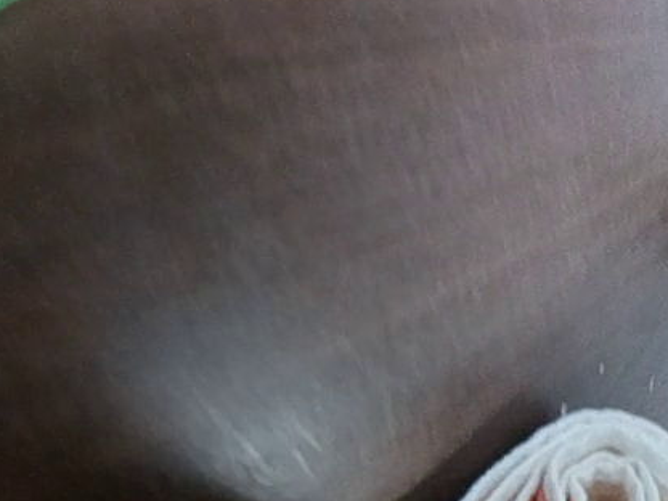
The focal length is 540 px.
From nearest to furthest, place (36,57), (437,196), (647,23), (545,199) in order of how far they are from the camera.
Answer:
1. (36,57)
2. (437,196)
3. (545,199)
4. (647,23)

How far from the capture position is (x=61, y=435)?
0.212 feet

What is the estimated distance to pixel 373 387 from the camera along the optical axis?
95 millimetres

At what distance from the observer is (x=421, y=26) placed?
0.311 ft

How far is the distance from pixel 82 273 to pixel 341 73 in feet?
0.167

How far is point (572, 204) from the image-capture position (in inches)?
5.04

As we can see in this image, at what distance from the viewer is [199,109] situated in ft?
0.239

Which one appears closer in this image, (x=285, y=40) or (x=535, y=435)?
(x=285, y=40)

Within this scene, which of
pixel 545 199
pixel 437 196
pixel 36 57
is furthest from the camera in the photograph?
pixel 545 199

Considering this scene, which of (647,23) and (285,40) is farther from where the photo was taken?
(647,23)

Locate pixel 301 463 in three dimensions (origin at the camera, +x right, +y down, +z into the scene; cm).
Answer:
(-0.6, 3.6, 8.7)

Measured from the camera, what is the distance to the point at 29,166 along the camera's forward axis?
6.0cm

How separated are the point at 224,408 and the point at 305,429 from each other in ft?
0.054

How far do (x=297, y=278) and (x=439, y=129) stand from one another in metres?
0.040

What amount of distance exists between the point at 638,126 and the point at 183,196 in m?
0.142

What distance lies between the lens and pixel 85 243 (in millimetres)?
65

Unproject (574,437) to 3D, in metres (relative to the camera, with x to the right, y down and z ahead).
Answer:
(0.061, 0.046, 0.121)

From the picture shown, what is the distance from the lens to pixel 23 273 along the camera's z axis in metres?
0.061

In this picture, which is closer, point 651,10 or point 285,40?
point 285,40

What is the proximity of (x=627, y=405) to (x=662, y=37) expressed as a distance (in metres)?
0.130

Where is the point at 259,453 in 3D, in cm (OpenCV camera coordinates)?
(-1.2, 3.3, 8.3)

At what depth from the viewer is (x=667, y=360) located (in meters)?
0.182

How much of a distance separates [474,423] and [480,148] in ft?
0.194
